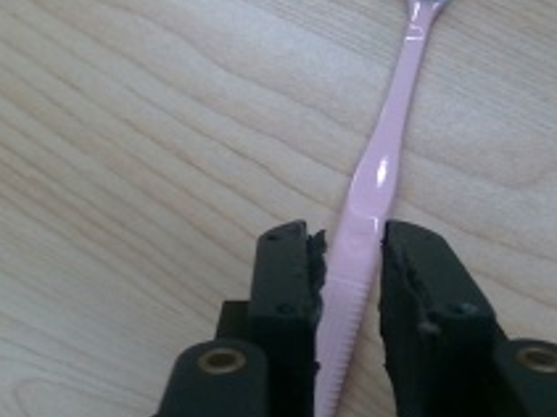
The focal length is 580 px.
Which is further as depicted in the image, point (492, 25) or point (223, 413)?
point (492, 25)

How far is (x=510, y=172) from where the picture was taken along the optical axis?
14.5cm

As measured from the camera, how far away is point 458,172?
5.81 inches

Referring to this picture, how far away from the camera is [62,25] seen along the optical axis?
17.7 centimetres

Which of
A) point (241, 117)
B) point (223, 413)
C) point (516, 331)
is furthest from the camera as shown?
point (241, 117)

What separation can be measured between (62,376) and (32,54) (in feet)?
0.32

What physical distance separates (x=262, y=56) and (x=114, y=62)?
0.04 metres

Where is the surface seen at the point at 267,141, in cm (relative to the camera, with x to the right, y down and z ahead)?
(-0.3, -1.8, 15.9)

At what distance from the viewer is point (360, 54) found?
15.6 centimetres

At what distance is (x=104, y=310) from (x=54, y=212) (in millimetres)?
33

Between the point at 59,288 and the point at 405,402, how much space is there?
0.12 meters

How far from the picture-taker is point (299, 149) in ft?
0.52

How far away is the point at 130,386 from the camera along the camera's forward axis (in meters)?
0.16

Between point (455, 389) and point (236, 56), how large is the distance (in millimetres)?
117

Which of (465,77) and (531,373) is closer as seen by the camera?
(531,373)

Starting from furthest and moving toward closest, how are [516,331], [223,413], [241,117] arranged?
[241,117] > [516,331] > [223,413]

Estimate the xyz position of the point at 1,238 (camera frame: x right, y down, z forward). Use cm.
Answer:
(-8.3, 0.9, 17.5)

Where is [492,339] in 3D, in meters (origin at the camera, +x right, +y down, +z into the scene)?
(0.027, 0.017, 0.072)

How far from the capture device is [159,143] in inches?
6.54

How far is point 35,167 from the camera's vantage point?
174 millimetres

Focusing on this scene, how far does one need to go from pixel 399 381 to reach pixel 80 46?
140 mm

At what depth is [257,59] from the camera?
0.16m

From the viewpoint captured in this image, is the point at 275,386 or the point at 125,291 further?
the point at 125,291
